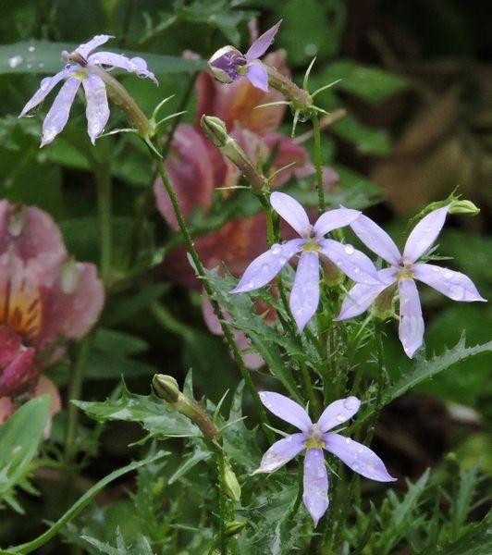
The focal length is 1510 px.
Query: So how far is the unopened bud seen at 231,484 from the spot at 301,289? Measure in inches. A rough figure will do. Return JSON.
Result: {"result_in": 2}
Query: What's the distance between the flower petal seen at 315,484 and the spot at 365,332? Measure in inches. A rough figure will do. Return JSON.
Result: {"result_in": 2}
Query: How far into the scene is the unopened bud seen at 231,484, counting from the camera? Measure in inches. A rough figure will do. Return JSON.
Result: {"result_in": 14}
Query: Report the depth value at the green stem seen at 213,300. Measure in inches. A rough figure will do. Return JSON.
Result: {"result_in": 15}
